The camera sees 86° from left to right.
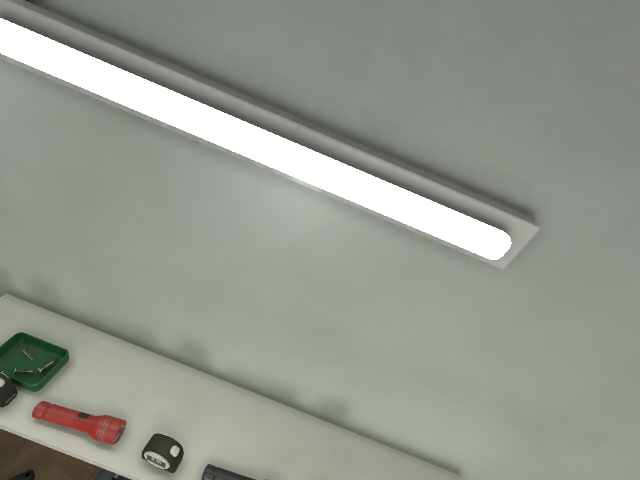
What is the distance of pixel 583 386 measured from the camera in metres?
0.62

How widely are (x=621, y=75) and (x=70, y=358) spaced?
106.0 cm

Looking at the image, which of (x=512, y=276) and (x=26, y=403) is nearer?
(x=512, y=276)

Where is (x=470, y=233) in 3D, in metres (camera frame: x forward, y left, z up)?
(0.436, -0.192, 0.008)

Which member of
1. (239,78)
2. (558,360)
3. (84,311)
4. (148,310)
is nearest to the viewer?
(239,78)

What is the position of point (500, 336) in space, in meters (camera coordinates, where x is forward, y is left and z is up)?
(0.597, -0.314, -0.168)

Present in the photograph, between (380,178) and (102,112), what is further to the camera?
(102,112)

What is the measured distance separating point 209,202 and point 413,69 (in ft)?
1.19

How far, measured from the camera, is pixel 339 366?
2.387 feet

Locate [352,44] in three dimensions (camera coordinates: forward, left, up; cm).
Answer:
(40.3, -3.8, 23.0)

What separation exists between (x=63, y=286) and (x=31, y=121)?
0.38 metres

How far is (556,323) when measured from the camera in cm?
55.9

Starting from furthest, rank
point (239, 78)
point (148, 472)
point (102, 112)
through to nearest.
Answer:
point (148, 472), point (102, 112), point (239, 78)

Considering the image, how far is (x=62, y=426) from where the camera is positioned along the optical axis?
66.5cm

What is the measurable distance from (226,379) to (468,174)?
71.7cm

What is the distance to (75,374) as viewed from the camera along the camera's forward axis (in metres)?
0.74

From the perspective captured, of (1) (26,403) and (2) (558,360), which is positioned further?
(1) (26,403)

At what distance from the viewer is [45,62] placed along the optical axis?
1.395 feet

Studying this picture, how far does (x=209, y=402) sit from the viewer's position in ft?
2.59

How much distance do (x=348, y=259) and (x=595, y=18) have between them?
413 millimetres

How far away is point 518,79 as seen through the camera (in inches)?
15.33

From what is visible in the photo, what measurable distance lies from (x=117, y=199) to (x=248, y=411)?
54.9cm

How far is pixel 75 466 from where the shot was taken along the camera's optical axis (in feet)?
3.69
